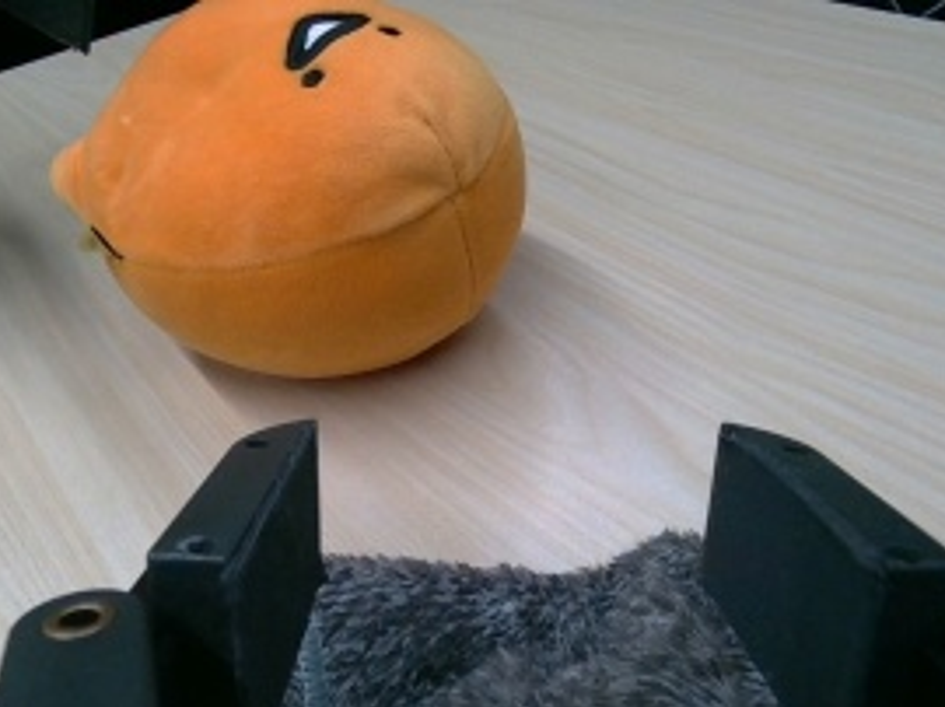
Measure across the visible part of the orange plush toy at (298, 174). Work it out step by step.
Actual size ~ 12.1 cm
Edge pixels: (147, 53), (474, 316)
Size in the image = sqrt((474 - 147)**2 + (316 - 53)**2) = 420 px
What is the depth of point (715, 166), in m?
0.33
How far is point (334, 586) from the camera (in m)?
0.15
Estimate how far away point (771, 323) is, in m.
0.25
